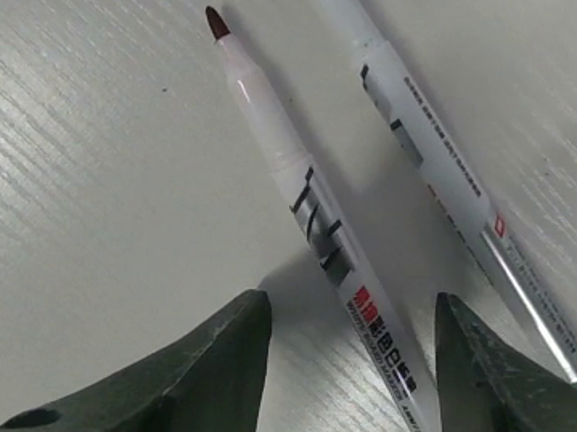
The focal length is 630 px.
Question: What is the depth value of the pen seen at (x=421, y=135)? In inches, please. Round it. Digits only.
Answer: 5

Question: Verify: TCP axis passes within 0.7 inches of the pen seen at (x=421, y=135).
Answer: no

